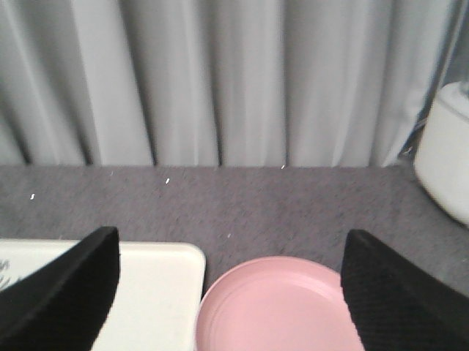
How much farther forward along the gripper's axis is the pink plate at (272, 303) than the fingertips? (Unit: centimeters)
24.1cm

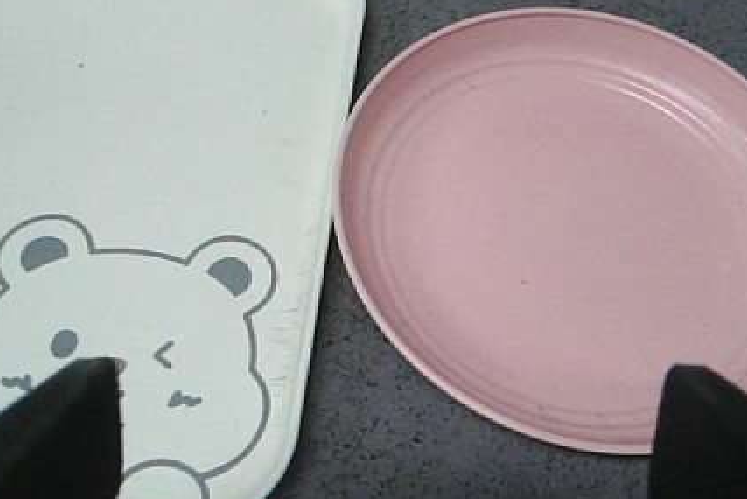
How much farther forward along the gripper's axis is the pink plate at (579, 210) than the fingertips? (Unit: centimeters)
23.4cm

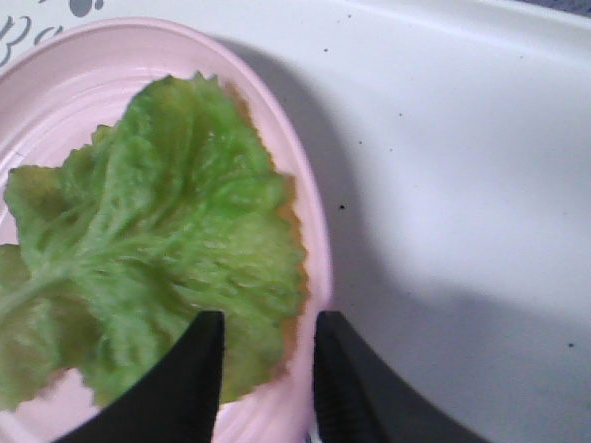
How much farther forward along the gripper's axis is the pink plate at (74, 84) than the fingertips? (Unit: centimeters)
13.0cm

